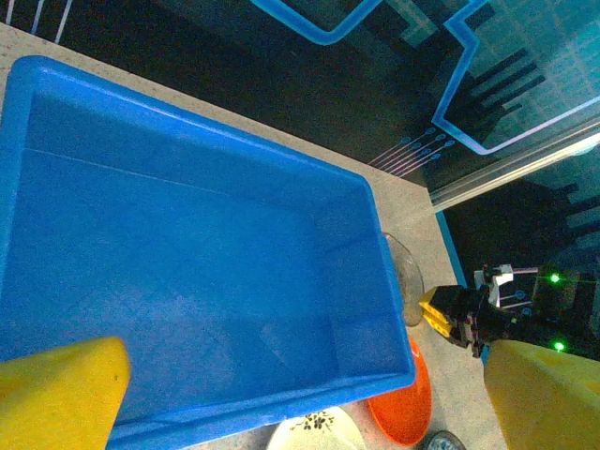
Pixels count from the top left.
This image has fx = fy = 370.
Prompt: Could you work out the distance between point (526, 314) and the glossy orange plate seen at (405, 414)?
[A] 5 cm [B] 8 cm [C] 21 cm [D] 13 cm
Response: C

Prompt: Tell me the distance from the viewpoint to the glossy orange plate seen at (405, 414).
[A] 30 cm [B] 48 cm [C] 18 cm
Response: B

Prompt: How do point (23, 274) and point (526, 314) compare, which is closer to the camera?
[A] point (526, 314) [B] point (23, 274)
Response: B

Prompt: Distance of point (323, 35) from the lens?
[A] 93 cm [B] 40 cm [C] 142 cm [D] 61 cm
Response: B

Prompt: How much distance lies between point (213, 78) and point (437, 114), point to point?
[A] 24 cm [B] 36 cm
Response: B

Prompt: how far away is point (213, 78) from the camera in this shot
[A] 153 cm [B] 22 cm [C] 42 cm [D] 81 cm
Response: C

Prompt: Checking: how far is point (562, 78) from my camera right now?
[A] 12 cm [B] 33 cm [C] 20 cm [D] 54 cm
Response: D

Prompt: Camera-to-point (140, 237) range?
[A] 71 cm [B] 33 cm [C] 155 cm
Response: B

